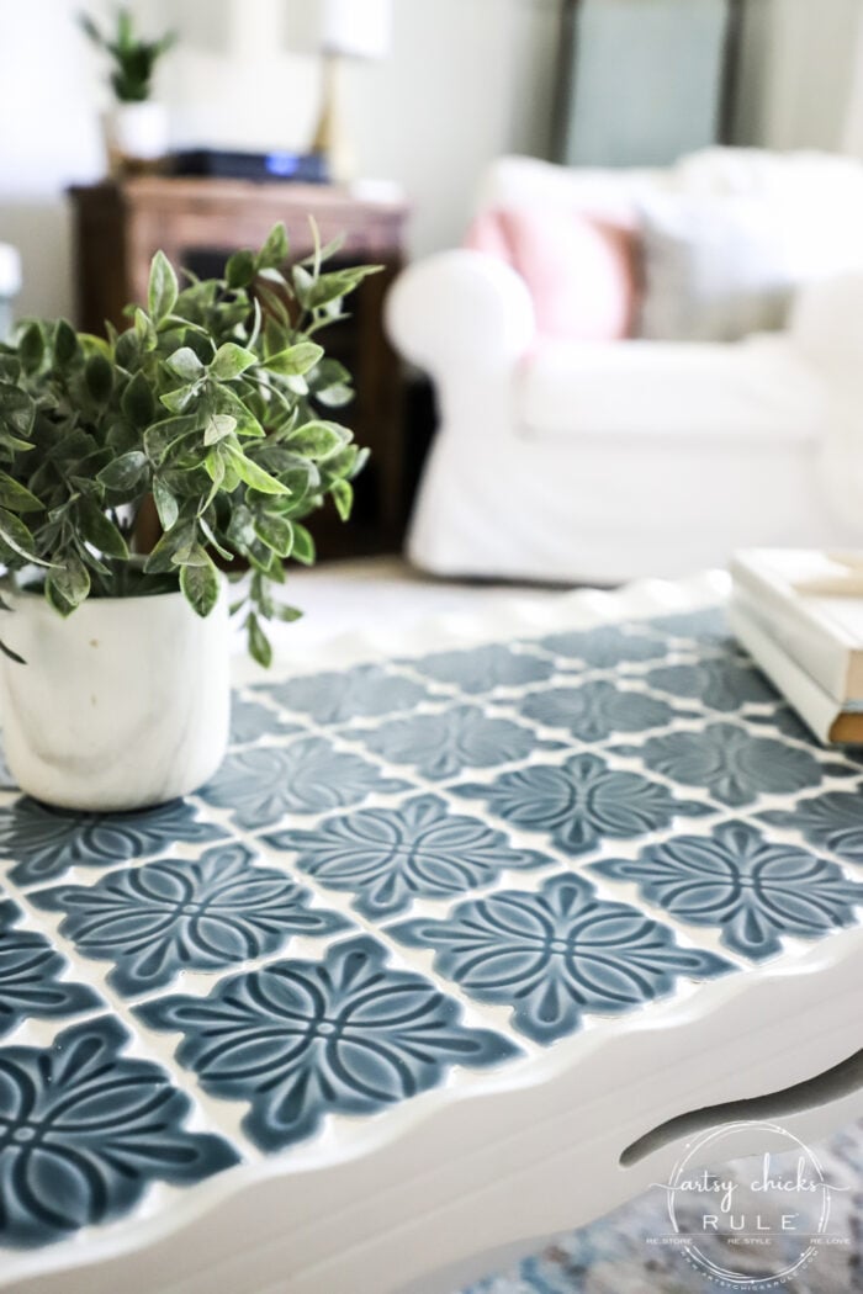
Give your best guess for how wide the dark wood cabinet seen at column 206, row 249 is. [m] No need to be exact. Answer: 0.58
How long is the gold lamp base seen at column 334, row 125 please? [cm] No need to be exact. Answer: 27
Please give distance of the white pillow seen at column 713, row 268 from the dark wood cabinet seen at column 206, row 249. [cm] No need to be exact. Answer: 100
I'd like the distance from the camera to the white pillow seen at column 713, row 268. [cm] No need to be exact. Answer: 389
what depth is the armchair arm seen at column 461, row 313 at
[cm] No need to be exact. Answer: 374
